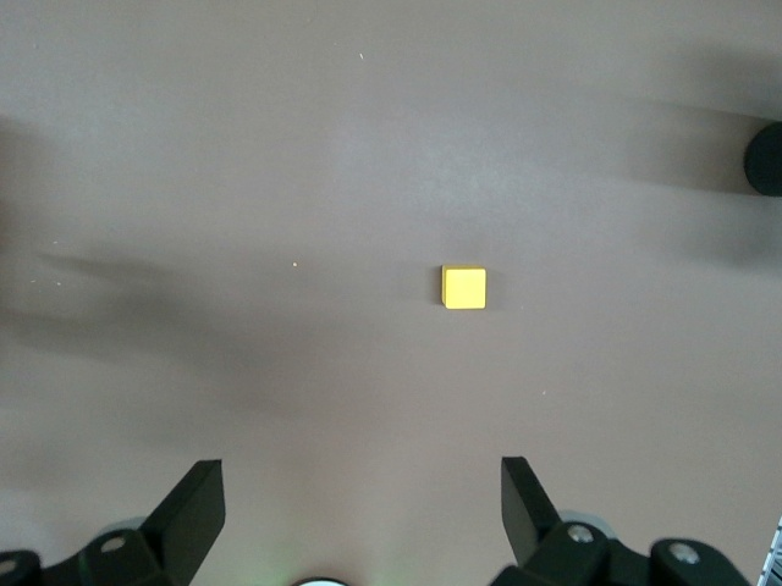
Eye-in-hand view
Operator: hmm, the small bright yellow cube block... left of my hand or right? Answer in a sentence.
Robot: Measured against the claw, the small bright yellow cube block lies right.
Operator: Along the approach vector, what's the offset from the TCP to the small bright yellow cube block? Answer in a sentence.
Robot: The forward offset of the small bright yellow cube block from the gripper's fingertips along the approach axis is 426 mm.
Operator: vertical distance from gripper axis to the small bright yellow cube block (end-effector frame)? Answer in a sentence.
Robot: To bring the jaws onto the small bright yellow cube block vertically in the wrist view, the gripper should travel 29 mm up.
